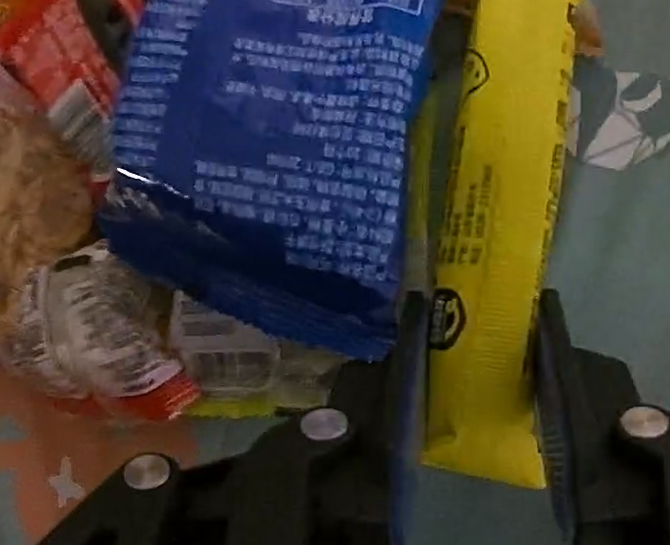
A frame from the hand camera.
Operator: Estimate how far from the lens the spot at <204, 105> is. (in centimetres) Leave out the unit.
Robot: 12.3
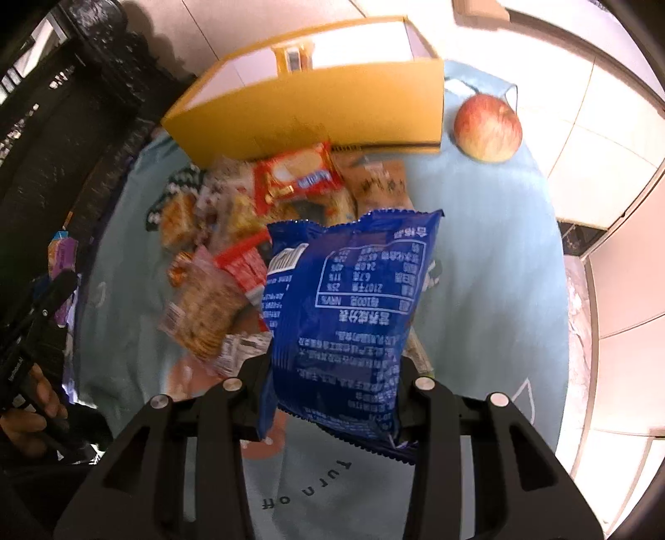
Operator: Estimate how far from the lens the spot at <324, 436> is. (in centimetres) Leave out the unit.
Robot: 17.3
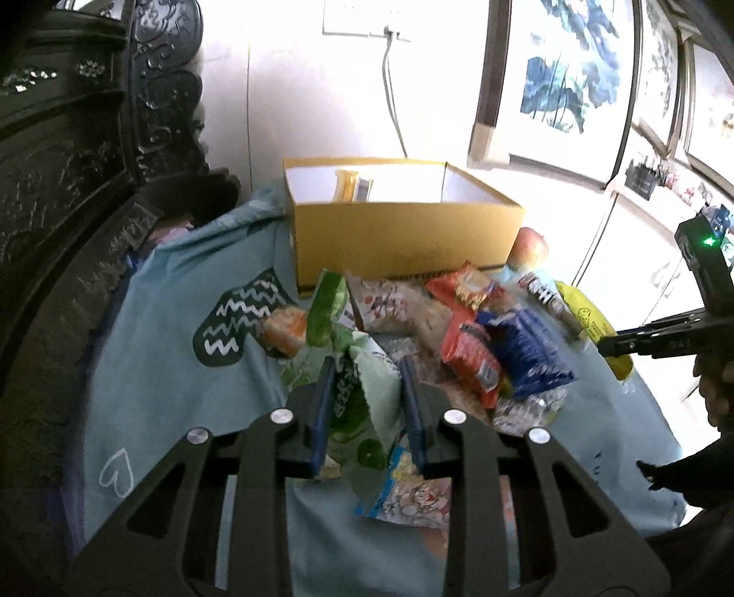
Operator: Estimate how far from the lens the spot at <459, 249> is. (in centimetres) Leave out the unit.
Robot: 36.0
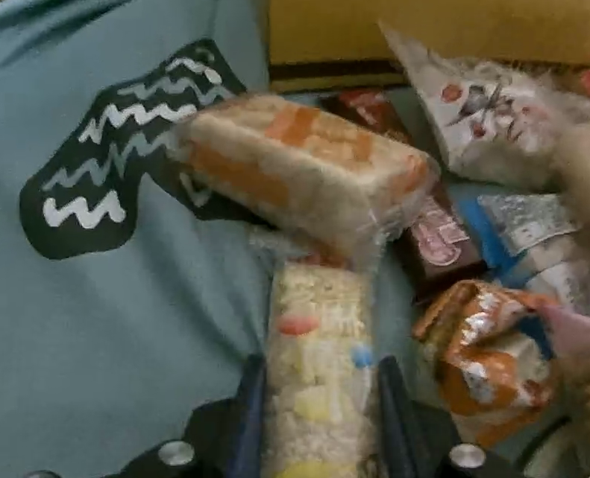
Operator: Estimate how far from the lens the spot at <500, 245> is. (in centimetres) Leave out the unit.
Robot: 15.8
